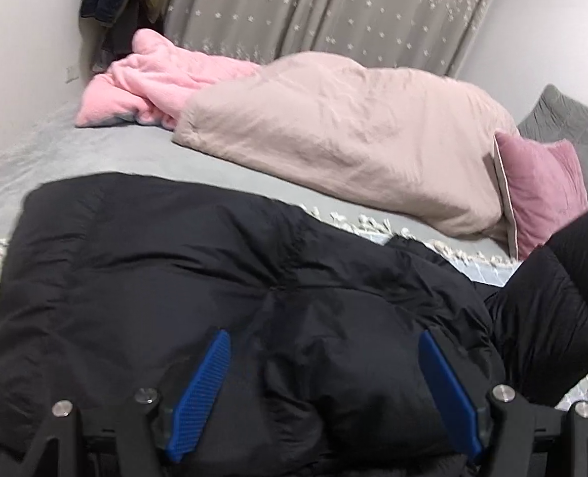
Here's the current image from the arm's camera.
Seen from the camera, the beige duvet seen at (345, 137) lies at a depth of 26 inches.
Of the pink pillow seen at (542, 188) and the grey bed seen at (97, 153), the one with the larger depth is the pink pillow.
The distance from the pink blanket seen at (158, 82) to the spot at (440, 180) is 29 inches.
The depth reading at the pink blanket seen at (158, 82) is 26 inches.
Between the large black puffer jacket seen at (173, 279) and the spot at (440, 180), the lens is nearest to the large black puffer jacket seen at (173, 279).
